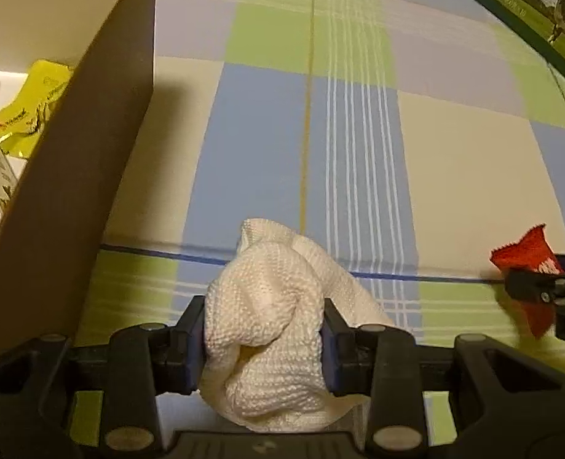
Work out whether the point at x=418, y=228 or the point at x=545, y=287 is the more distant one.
Looking at the point at x=418, y=228 and the point at x=545, y=287, the one further back is the point at x=418, y=228.
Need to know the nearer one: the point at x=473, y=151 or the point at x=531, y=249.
Of the point at x=473, y=151 and the point at x=531, y=249, the camera is closer to the point at x=531, y=249.
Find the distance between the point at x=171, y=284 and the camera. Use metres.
Along the camera's viewing axis, the point at x=171, y=284 is 0.242 m out.
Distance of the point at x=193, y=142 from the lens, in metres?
The point at x=193, y=142 is at a depth of 0.295 m.
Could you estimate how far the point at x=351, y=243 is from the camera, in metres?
From where the picture was taken, the point at x=351, y=243 is about 0.278 m away.
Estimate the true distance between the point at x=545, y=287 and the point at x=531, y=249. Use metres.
The direct distance between the point at x=545, y=287 and the point at x=531, y=249 works out to 0.034 m.
